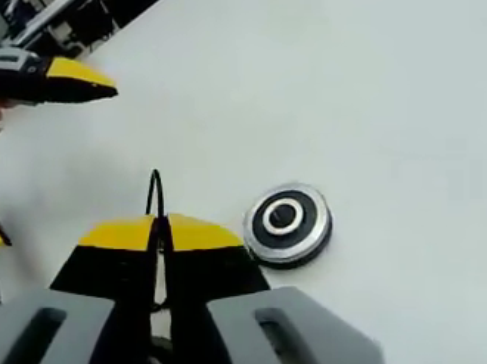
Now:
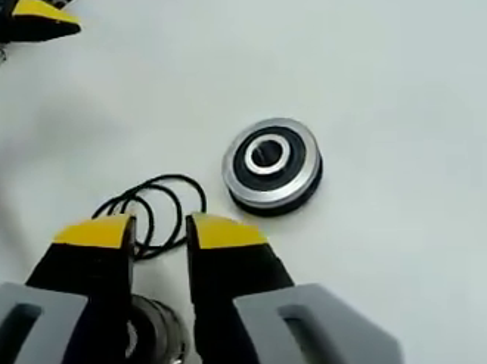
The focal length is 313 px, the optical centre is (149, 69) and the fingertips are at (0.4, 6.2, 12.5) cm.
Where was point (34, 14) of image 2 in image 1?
[70, 76]
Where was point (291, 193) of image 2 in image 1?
[304, 249]
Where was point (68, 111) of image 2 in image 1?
[96, 166]
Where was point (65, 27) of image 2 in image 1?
[102, 90]
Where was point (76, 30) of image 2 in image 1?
[112, 93]
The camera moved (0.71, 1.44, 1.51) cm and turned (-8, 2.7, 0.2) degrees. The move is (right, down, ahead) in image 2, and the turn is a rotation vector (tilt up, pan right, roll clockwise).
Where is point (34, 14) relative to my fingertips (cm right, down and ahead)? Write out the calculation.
Match in image 1: (70, 76)
Lens distortion: too large to triangulate
Depth by eye ≈ 19.6 cm
Right of the camera ≈ -7.7 cm
Down from the camera ≈ -3.7 cm
Offset = (right, down, depth) − fingertips = (-7.7, -3.7, 19.6) − (0.4, 6.2, 12.5) = (-8.1, -9.9, 7.1) cm
Would the fingertips close on that exact spot? no
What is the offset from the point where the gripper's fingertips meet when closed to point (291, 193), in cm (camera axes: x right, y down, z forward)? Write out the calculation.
Match in image 1: (304, 249)
Lens distortion: too large to triangulate
Depth by eye ≈ 10.6 cm
Right of the camera ≈ 5.5 cm
Down from the camera ≈ 4.8 cm
Offset = (right, down, depth) − fingertips = (5.5, 4.8, 10.6) − (0.4, 6.2, 12.5) = (5.1, -1.4, -1.9) cm
Would the fingertips close on that exact spot? no
